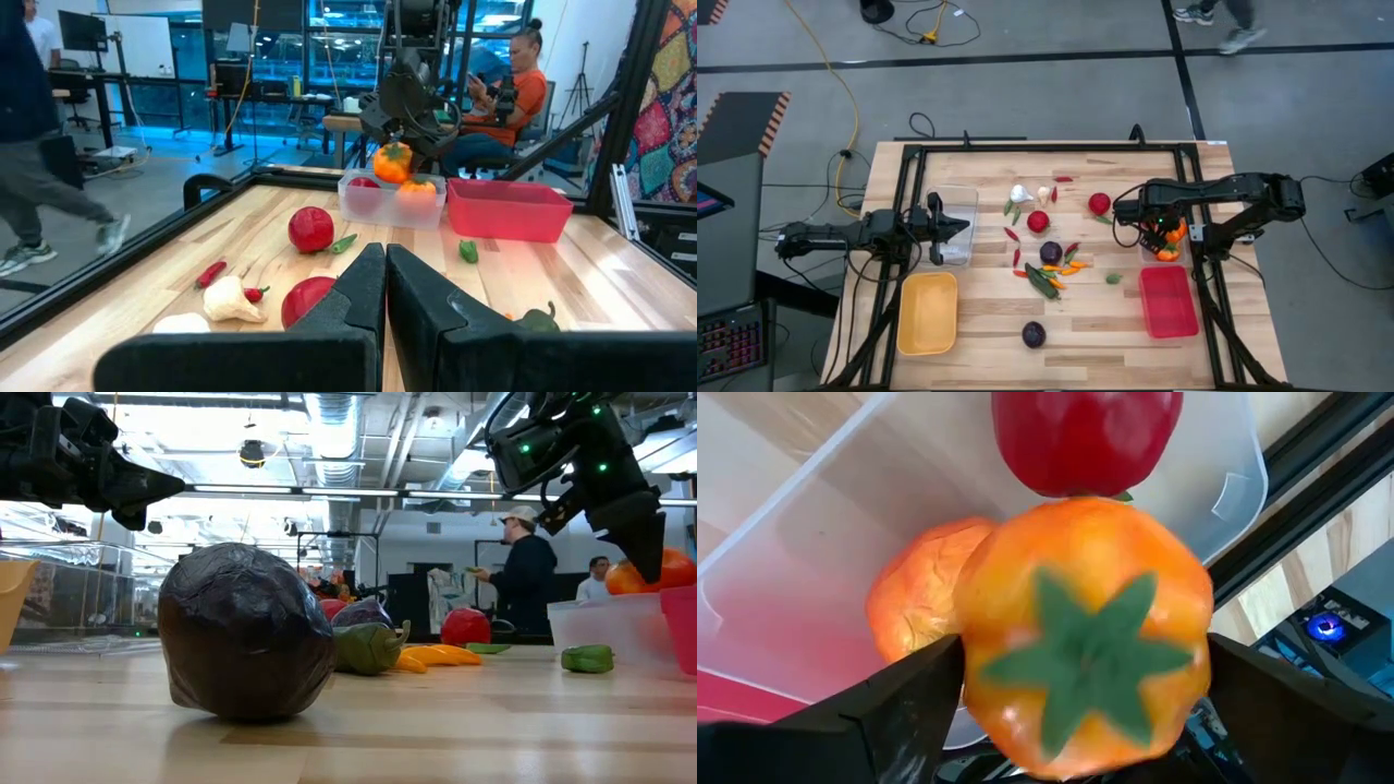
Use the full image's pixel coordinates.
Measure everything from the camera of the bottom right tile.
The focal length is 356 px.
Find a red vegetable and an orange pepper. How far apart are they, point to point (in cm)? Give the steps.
Red vegetable: pixel (1086, 435), depth ≈ 10.7 cm
Orange pepper: pixel (1085, 632), depth ≈ 8.2 cm
Gap across the image ≈ 5.6 cm
Depth gap = 10.7 − 8.2 = 2.5 cm
Distance = √(gap across the image² + depth gap²) = √(5.6² + 2.5²) = 6.1 cm
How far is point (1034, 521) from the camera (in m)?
0.093
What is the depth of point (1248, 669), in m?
0.083
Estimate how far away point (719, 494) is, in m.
0.136
